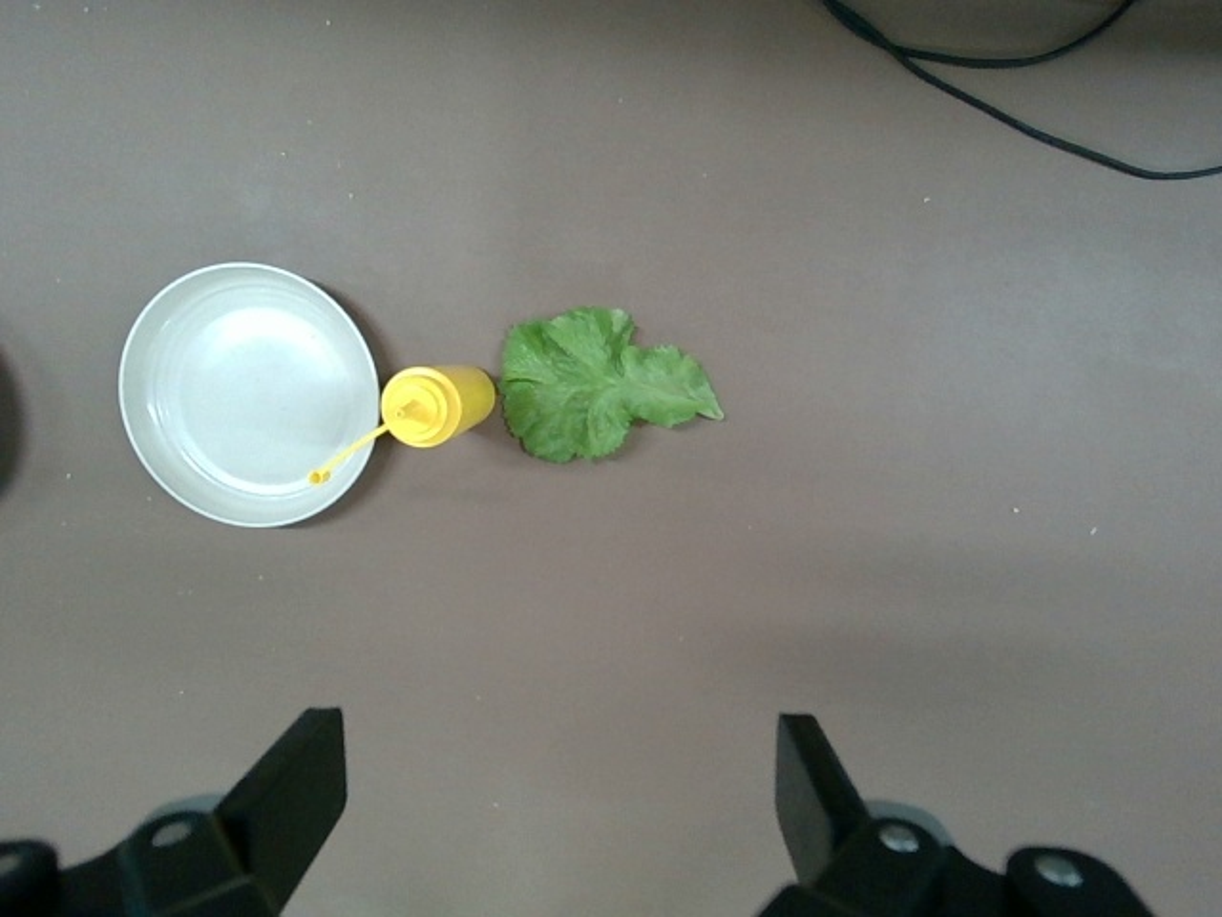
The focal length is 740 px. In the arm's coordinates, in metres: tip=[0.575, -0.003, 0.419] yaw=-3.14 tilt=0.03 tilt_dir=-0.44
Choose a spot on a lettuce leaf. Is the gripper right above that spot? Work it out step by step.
Lettuce leaf: at (579, 383)
Going straight down, the gripper lands at: (609, 481)
Error right in the image ≈ -0.022 m
Error up in the image ≈ 0.077 m
Image right, in the arm's axes = (cos(yaw), sin(yaw)) = (cos(-3.14), sin(-3.14)) = (-1.000, -0.002)
Image up, in the arm's axes = (-sin(yaw), cos(yaw)) = (0.002, -1.000)
Move = error right * image right + error up * image up = -0.022 * (-1.000, -0.002) + 0.077 * (0.002, -1.000) = (0.022, -0.077) m
Goal = tip + move = (0.575, -0.003) + (0.022, -0.077) = (0.597, -0.080) m
Length of the move = sqrt(0.022^2 + (-0.077)^2) = 0.080 m
Lined up (within 0.02 m)? 0.080 >= 0.02, so no
